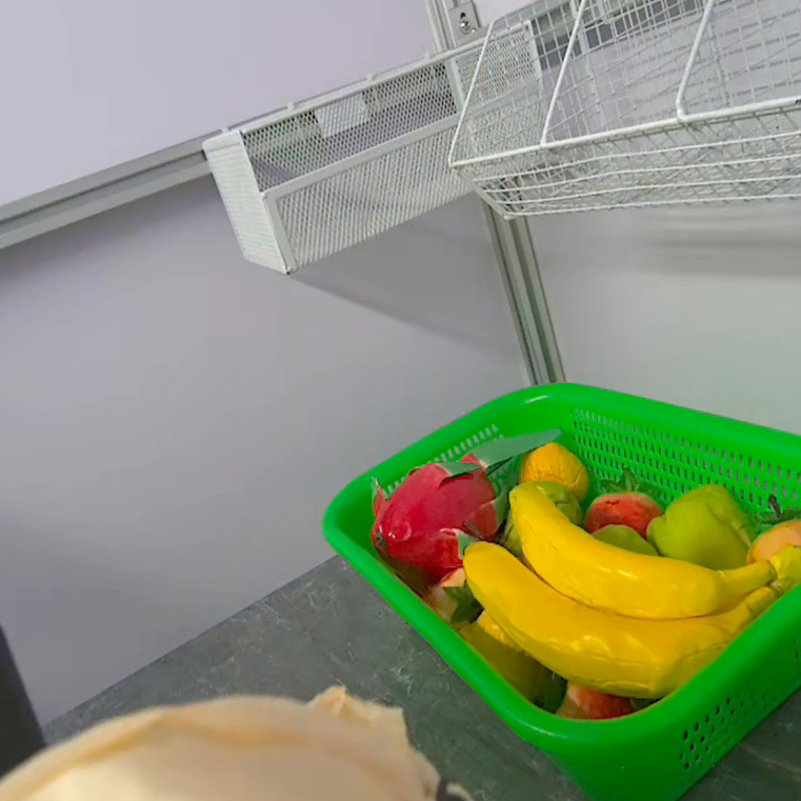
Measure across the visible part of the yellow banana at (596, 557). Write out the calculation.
True size ≈ 13.3 cm
Opposite edges: (516, 532), (736, 603)
Apparent size = √((736 − 516)² + (603 − 532)²) = 231 px
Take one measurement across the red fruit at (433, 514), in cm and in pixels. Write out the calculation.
True size ≈ 8.1 cm
Opposite edges: (414, 471), (456, 567)
Apparent size = √((456 − 414)² + (567 − 471)²) = 105 px
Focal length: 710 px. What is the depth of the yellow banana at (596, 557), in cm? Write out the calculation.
Distance = focal length × true size / apparent size = 710 × 13.3 / 231 = 40.9 cm
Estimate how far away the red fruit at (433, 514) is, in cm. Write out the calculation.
Distance = focal length × true size / apparent size = 710 × 8.1 / 105 = 54.8 cm
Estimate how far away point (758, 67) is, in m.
0.45
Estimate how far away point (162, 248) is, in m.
0.65
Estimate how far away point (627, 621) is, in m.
0.37
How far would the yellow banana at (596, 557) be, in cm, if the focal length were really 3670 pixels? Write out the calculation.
Distance = focal length × true size / apparent size = 3670 × 13.3 / 231 = 211.3 cm
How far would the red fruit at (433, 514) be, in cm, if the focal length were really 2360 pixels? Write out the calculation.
Distance = focal length × true size / apparent size = 2360 × 8.1 / 105 = 182.1 cm
